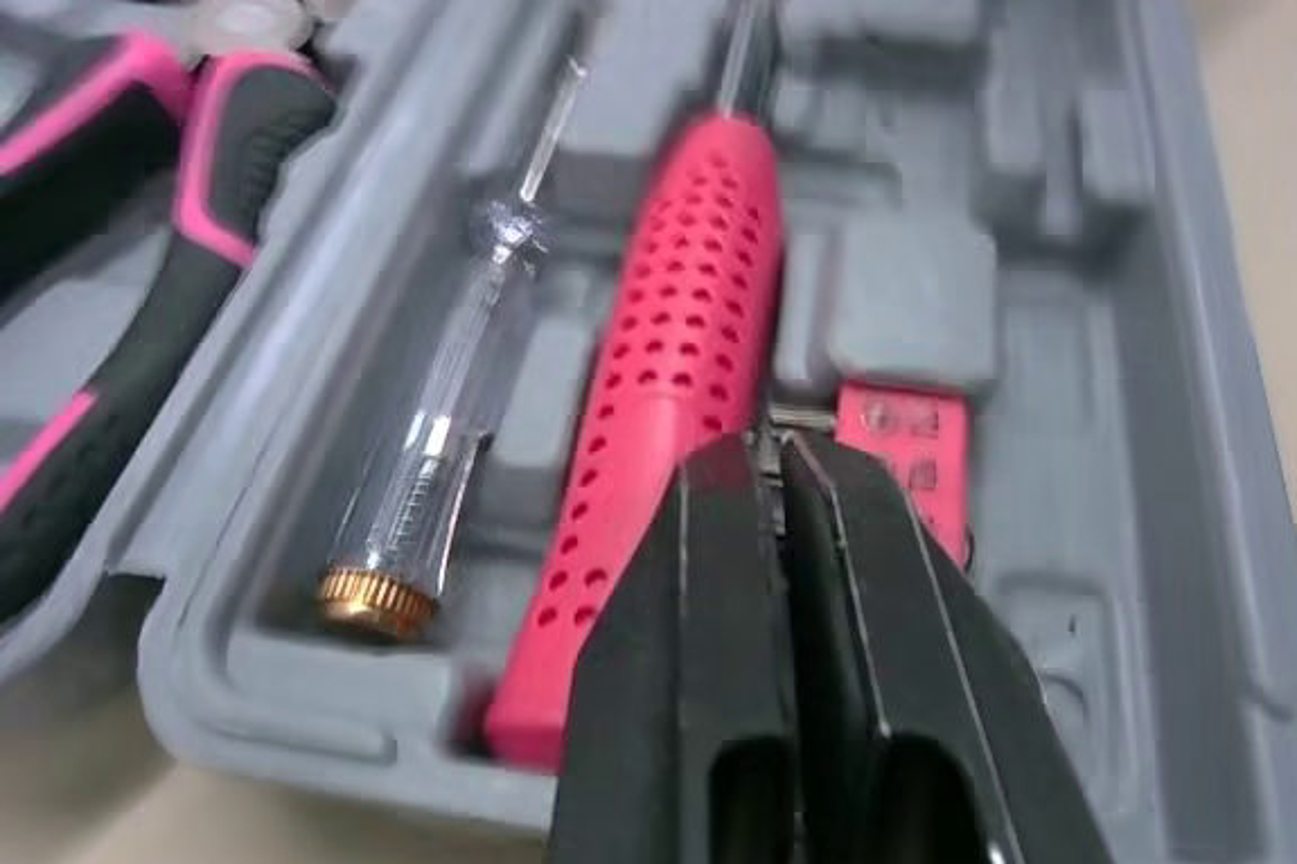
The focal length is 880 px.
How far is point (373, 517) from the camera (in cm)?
10.5
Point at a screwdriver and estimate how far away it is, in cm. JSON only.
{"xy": [689, 334], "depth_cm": 11.3}
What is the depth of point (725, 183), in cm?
13.0
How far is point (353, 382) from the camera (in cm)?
11.0
